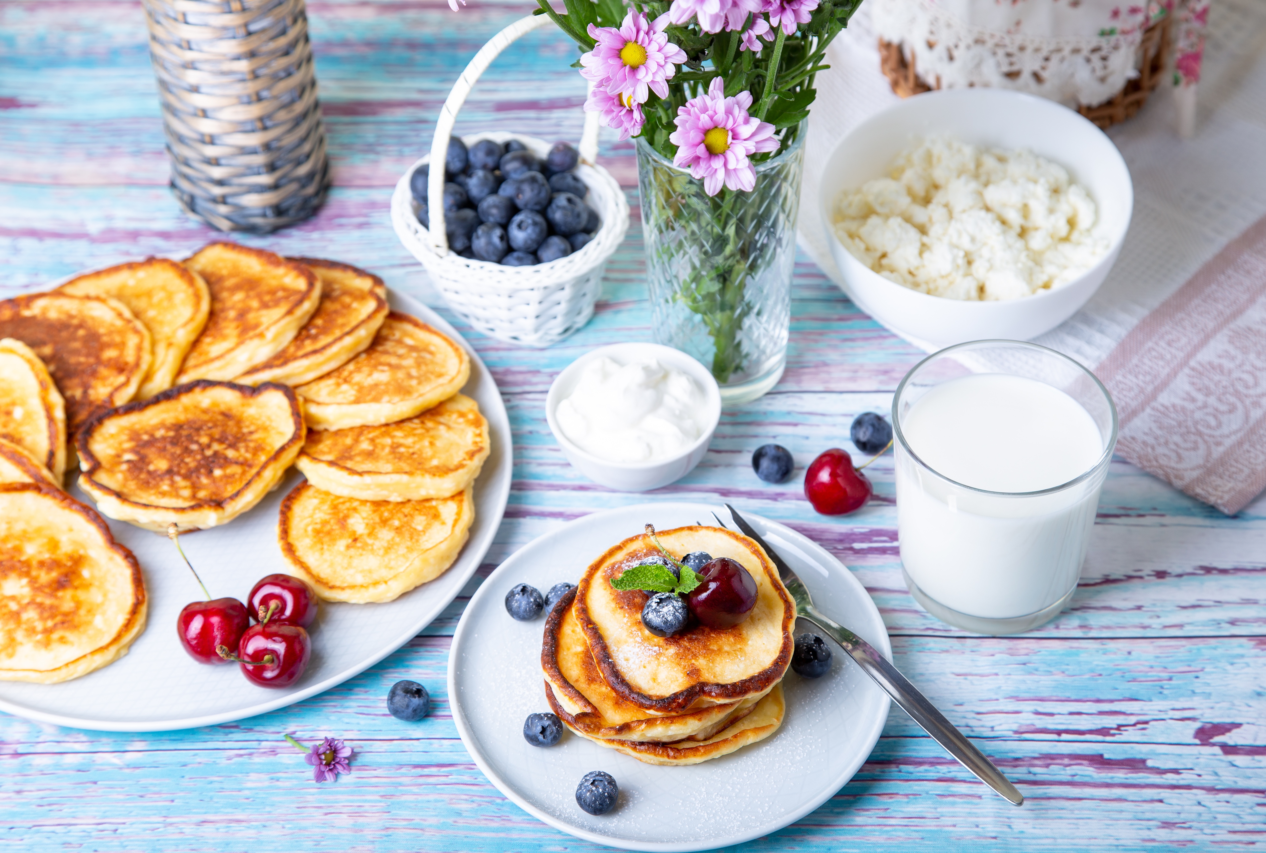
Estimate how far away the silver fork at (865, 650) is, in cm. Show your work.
Edge pixels: (732, 517), (1021, 802)
True size ≈ 15.9 cm
Size in the image = sqrt((1021 - 732)^2 + (802 - 517)^2) = 406 px
Focal length ≈ 2270 px
Depth = focal length * true size / size in the image = 2270 * 15.9 / 406 = 88.9 cm
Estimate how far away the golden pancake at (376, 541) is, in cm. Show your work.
Edge pixels: (278, 531), (467, 539)
True size ≈ 7.9 cm
Size in the image = sqrt((467 - 278)^2 + (539 - 531)^2) = 189 px
Depth = focal length * true size / size in the image = 2270 * 7.9 / 189 = 94.9 cm
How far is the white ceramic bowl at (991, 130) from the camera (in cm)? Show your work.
Edge pixels: (819, 216), (1132, 216)
True size ≈ 14.4 cm
Size in the image = 1132 - 819 = 313 px
Depth = focal length * true size / size in the image = 2270 * 14.4 / 313 = 104.4 cm
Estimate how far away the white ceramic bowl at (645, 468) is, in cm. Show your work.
Edge pixels: (545, 409), (721, 409)
True size ≈ 7.7 cm
Size in the image = 721 - 545 = 176 px
Depth = focal length * true size / size in the image = 2270 * 7.7 / 176 = 99.3 cm
